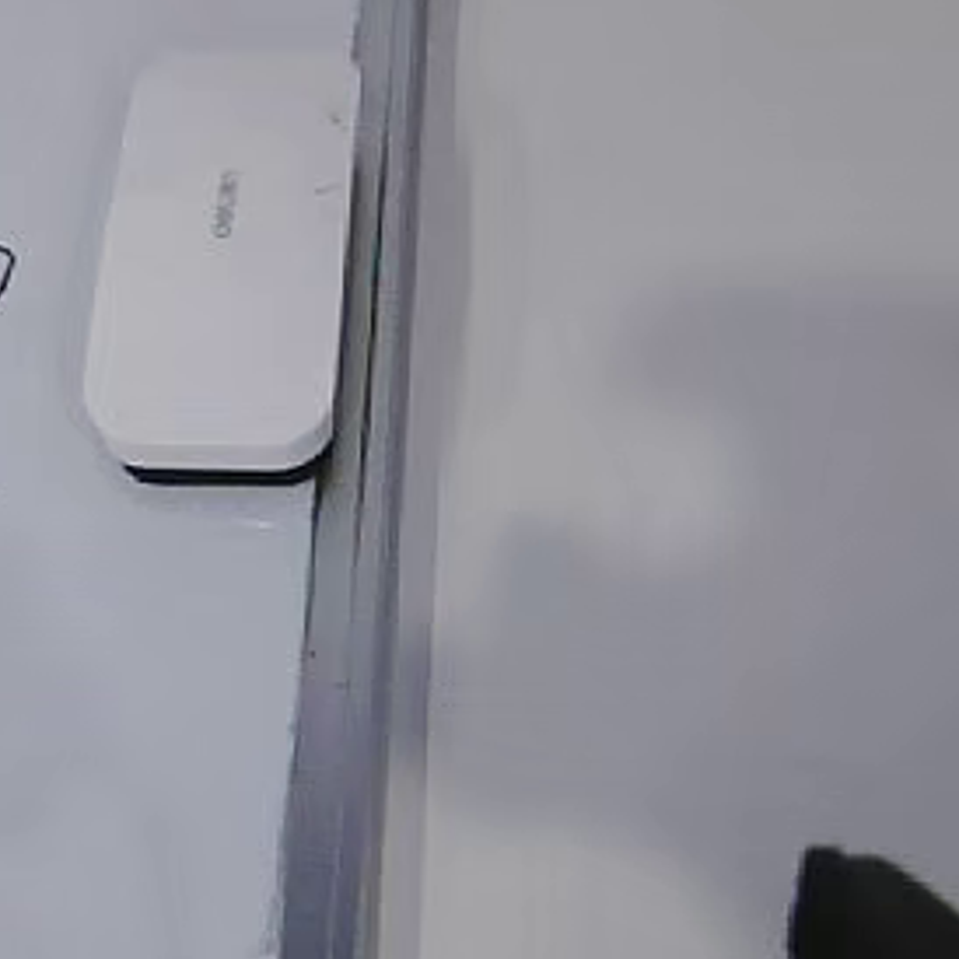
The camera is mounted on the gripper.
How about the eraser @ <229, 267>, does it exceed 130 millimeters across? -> nope
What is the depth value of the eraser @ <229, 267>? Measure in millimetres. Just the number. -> 420
